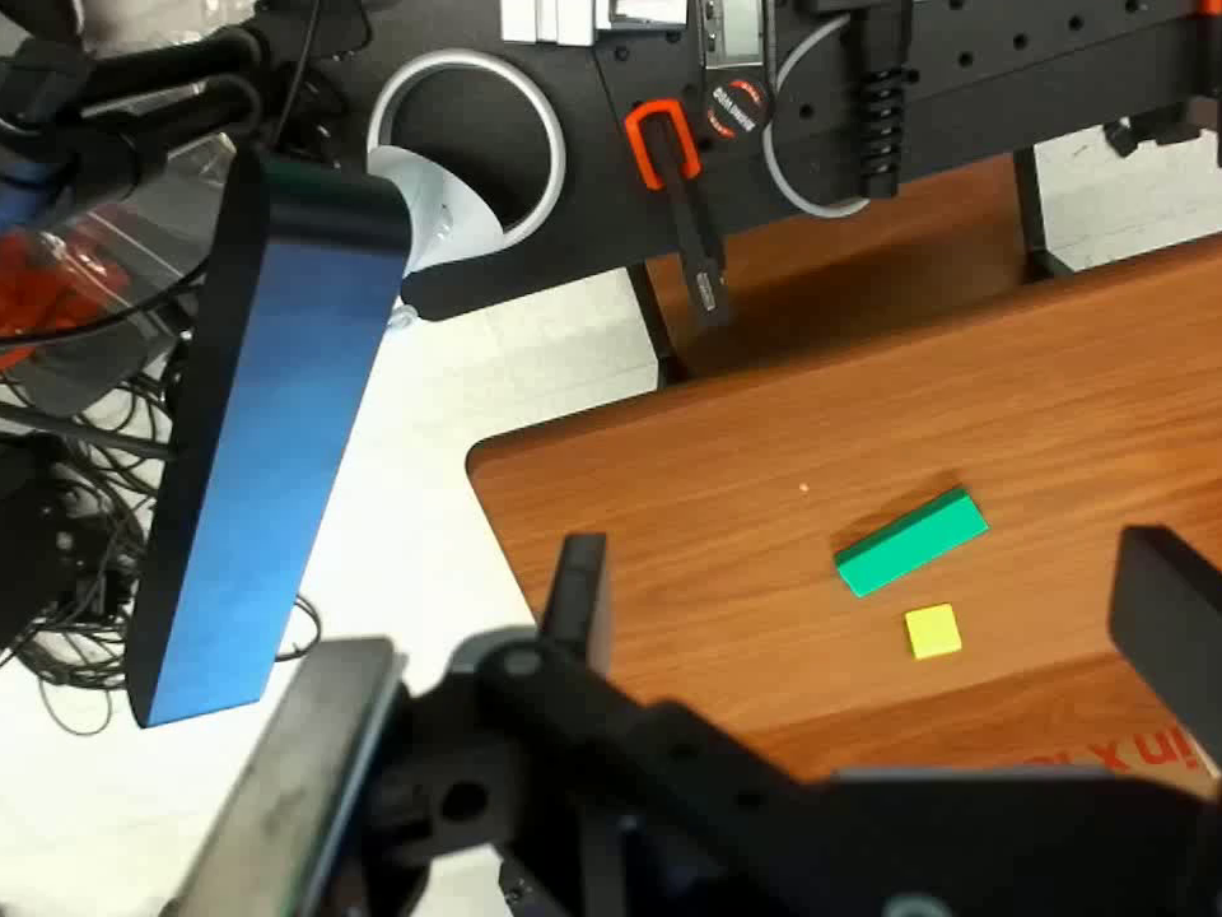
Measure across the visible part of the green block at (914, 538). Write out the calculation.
Actual span ~ 9.0 cm
Edge pixels: (843, 577), (976, 506)
Span in the image = sqrt((976 - 843)**2 + (577 - 506)**2) = 151 px
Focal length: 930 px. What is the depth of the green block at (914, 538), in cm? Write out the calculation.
Distance = focal length * actual span / span in the image = 930 * 9.0 / 151 = 55.4 cm
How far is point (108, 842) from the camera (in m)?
1.857
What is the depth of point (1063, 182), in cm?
126.1
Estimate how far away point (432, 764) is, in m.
0.110
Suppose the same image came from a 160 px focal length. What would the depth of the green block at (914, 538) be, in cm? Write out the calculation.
Distance = focal length * actual span / span in the image = 160 * 9.0 / 151 = 9.5 cm
